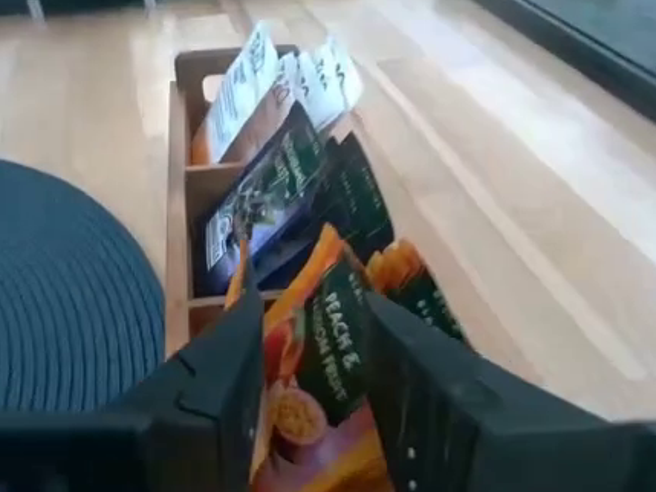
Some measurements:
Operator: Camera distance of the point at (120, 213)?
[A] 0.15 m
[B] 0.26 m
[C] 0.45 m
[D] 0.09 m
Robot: [B] 0.26 m
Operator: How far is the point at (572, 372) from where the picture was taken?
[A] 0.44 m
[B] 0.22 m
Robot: [B] 0.22 m
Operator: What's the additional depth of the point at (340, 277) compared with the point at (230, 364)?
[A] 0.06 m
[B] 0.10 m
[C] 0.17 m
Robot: [A] 0.06 m
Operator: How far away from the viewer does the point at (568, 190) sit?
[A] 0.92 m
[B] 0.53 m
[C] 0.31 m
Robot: [C] 0.31 m
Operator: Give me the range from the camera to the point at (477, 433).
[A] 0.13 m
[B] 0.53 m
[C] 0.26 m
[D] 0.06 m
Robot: [D] 0.06 m
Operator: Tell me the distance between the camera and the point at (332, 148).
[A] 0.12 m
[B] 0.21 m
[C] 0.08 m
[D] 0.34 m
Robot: [B] 0.21 m
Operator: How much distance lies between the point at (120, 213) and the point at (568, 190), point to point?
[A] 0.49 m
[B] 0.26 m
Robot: [B] 0.26 m
